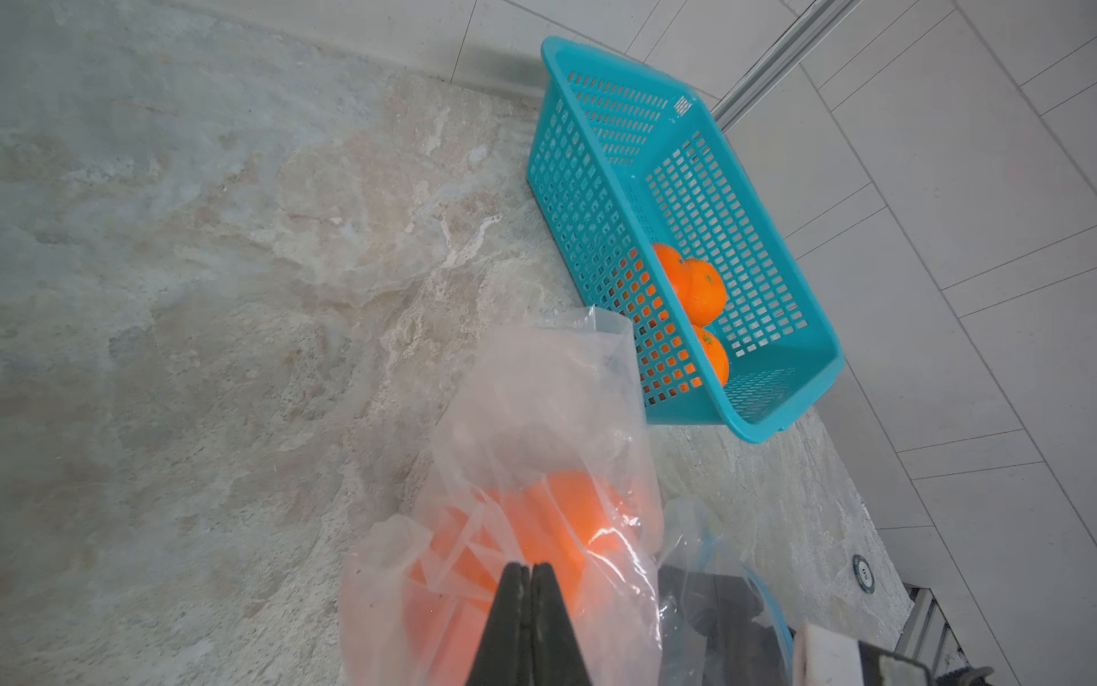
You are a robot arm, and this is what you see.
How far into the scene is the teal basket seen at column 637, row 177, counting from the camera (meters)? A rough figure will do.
0.52 meters

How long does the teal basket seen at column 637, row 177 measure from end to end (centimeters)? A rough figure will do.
35 centimeters

